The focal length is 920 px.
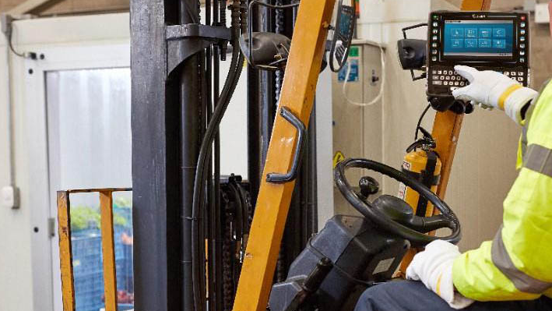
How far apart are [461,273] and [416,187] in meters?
0.74

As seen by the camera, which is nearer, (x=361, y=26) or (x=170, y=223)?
(x=170, y=223)

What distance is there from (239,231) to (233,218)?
0.06 m

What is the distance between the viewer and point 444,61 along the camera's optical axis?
300 cm

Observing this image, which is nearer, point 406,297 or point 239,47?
point 406,297

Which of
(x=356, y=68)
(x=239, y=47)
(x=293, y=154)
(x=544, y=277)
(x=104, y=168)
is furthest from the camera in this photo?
(x=104, y=168)

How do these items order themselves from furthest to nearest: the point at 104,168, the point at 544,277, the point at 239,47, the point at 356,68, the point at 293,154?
the point at 104,168 → the point at 356,68 → the point at 239,47 → the point at 293,154 → the point at 544,277

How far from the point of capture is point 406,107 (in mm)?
5507

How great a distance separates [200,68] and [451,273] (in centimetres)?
152

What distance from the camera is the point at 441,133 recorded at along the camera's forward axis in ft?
11.1

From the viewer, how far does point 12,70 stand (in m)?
7.66

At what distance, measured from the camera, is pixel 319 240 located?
297 centimetres

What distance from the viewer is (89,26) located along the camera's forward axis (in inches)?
288

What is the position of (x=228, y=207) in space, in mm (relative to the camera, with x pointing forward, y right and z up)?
(3697, -189, -209)

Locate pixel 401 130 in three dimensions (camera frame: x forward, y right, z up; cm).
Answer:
(548, 75, 15)

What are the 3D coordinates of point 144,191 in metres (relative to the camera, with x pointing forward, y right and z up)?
(3.62, -0.51, -0.14)

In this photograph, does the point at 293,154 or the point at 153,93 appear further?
the point at 153,93

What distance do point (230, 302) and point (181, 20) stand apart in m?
1.14

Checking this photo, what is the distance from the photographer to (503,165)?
704cm

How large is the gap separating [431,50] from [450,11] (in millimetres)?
154

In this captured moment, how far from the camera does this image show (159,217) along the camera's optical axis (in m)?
3.58

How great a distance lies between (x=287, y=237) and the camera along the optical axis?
3.97 m

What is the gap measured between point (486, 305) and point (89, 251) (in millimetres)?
5534
